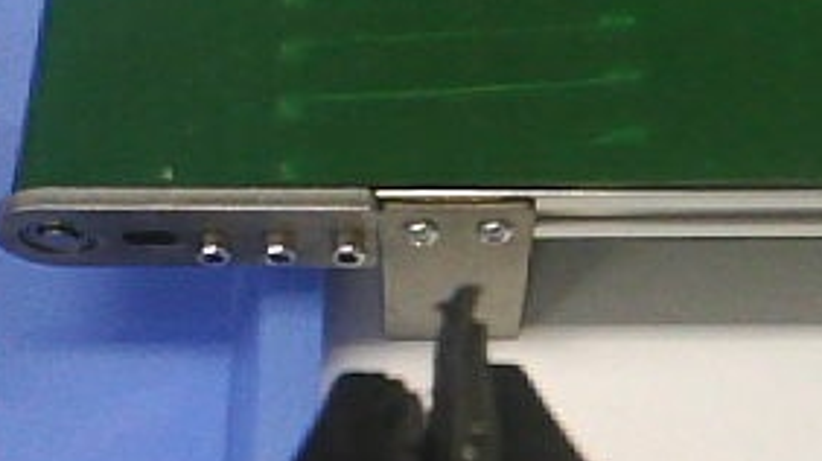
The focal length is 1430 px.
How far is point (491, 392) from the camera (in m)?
0.109
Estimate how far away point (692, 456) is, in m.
0.350
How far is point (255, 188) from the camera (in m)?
0.303
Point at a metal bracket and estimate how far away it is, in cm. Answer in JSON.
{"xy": [441, 246], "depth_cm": 31.6}
